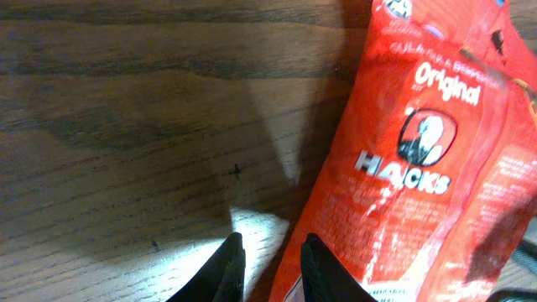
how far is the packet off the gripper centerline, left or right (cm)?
Right 5.1 cm.
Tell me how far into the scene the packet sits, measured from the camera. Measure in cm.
9.0 cm.
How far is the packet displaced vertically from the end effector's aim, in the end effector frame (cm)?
Up 1.5 cm.
